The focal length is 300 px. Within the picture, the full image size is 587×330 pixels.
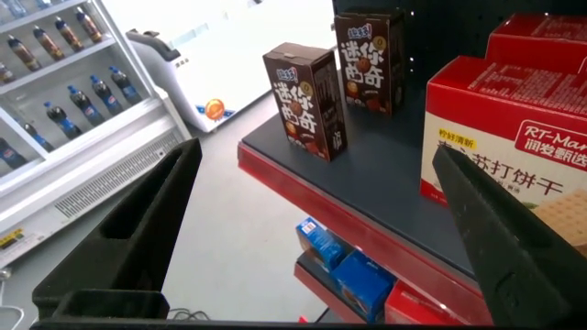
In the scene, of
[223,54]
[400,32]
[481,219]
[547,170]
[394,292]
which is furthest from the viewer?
[223,54]

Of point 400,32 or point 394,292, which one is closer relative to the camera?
point 400,32

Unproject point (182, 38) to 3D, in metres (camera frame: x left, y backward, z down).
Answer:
(0.781, -2.054, -0.896)

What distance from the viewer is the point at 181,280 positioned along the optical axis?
145.6 cm

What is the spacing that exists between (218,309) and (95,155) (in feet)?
4.010

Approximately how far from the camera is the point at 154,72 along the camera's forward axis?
2.095 meters

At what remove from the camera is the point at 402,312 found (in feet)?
1.690

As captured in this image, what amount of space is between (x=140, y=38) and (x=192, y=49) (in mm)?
383

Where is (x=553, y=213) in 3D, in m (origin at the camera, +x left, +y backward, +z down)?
(-0.206, -0.241, 0.036)

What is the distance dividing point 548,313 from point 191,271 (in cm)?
159.8

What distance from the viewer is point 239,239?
5.075 feet

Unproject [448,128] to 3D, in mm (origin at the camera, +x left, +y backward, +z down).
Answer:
(-137, -271, -35)

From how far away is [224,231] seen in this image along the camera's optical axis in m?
1.608

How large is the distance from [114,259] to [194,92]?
2117 mm

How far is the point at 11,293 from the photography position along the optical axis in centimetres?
157.7

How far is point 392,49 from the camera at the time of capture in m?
0.413

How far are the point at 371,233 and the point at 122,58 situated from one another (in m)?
2.012

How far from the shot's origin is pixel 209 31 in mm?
2061

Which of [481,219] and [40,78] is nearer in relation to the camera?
[481,219]

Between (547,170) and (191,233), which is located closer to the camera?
(547,170)

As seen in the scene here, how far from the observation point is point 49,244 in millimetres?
1769

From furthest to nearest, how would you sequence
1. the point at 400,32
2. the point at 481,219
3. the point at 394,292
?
the point at 394,292, the point at 400,32, the point at 481,219

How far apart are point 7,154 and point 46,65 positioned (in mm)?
532
